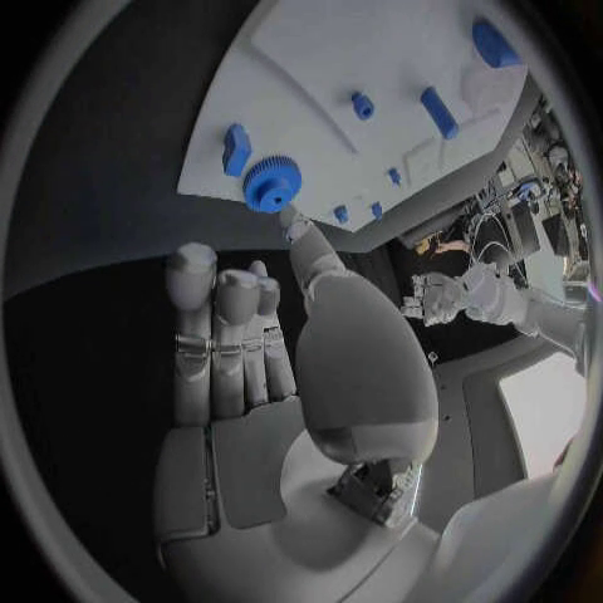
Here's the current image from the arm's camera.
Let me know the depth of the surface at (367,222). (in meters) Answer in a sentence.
Measured from the camera, the surface at (367,222) is 0.379 m away.
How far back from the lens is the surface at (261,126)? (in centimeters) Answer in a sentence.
Measured from the camera, the surface at (261,126) is 9.9 cm away.
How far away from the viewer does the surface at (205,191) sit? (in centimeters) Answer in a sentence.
From the lens, the surface at (205,191) is about 13.4 cm away.
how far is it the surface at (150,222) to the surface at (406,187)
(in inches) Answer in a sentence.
The vector from the surface at (150,222) to the surface at (406,187) has a length of 15.8 in.
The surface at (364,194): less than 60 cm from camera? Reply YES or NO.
YES
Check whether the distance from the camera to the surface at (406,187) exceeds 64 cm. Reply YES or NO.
NO
